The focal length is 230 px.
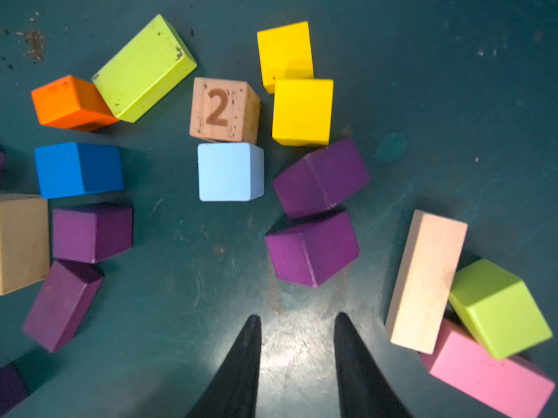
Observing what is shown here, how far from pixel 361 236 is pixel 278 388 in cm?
11.6

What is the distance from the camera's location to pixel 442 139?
0.134 metres

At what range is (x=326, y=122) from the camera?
11.7 cm

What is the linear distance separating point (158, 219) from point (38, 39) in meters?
0.147

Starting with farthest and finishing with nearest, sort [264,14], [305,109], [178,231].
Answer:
[178,231] > [264,14] > [305,109]

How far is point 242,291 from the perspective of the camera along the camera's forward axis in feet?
0.546

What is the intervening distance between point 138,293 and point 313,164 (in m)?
0.156

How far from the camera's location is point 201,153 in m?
0.128

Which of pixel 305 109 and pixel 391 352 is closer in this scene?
pixel 305 109

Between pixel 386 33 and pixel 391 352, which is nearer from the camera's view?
pixel 386 33

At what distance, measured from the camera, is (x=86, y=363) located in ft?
0.639

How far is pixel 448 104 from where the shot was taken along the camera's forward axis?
0.132m

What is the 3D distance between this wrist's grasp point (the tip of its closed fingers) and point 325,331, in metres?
0.073

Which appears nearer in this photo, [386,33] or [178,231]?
[386,33]

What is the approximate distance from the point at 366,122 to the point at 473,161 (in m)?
0.067

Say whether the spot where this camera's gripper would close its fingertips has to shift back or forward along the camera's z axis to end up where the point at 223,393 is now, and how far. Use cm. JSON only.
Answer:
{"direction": "back", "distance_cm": 3.2}

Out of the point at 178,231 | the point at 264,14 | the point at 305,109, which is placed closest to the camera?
the point at 305,109

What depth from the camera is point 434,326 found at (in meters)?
0.132

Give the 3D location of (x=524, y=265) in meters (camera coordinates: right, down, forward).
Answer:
(0.147, 0.032, 0.134)

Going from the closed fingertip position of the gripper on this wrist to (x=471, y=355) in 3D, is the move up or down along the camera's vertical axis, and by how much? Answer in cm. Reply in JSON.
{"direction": "down", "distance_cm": 3.1}

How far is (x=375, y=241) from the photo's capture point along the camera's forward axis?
5.81 inches

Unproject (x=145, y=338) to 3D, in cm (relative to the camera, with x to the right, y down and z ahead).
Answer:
(-9.8, 8.8, 18.4)

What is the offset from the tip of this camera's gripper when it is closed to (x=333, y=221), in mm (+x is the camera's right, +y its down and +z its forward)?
(26, -40, 40)

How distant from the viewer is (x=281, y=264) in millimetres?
148

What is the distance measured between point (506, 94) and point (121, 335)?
0.297 meters

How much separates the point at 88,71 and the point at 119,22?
38mm

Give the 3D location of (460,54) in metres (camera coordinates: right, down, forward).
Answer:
(0.106, -0.085, 0.128)
